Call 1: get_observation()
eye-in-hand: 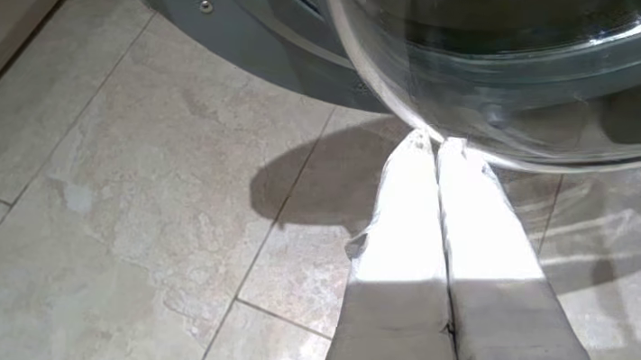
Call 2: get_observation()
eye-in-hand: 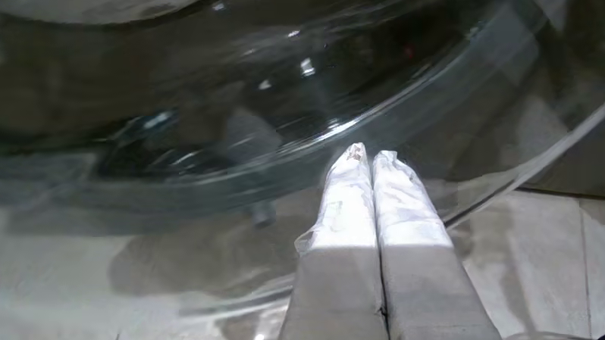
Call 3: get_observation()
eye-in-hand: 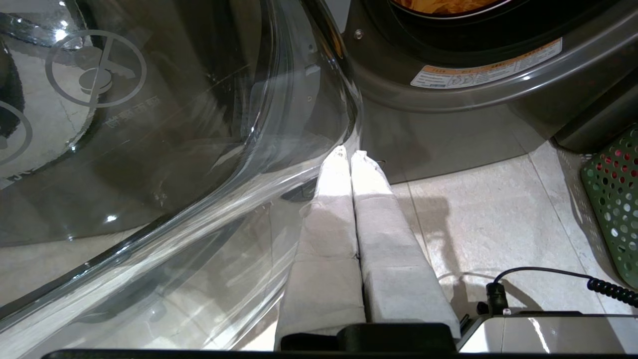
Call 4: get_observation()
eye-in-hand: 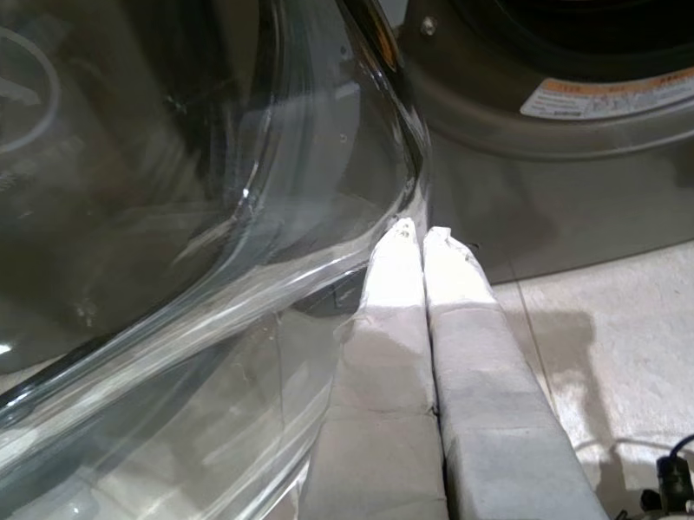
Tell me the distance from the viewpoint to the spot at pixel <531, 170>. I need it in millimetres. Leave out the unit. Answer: 562
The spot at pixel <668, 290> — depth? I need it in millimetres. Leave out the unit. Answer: 802
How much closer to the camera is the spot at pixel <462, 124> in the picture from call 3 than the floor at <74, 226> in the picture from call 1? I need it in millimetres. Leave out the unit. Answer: 275
